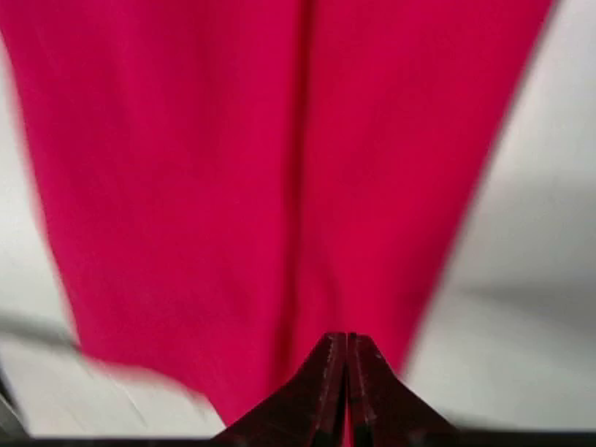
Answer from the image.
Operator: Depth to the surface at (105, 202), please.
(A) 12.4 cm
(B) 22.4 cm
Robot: (B)
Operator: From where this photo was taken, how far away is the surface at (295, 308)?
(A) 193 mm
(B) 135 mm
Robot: (A)
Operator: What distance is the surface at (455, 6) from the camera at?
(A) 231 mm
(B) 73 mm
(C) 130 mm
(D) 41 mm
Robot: (C)
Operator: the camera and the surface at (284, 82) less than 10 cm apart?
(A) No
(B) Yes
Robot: (A)
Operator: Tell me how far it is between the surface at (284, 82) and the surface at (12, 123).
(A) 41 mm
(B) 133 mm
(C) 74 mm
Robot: (B)
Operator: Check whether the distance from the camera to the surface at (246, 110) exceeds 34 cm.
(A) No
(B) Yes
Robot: (A)
